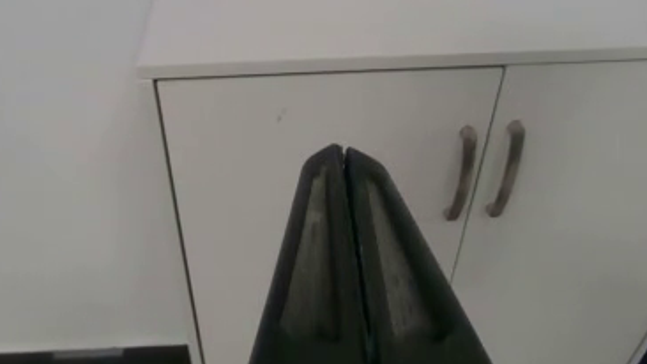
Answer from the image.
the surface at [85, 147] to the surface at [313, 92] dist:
0.448 m
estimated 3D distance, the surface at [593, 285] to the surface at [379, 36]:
0.381 m
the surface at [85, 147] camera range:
0.750 m
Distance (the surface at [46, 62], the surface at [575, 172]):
0.587 m
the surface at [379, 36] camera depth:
0.440 m
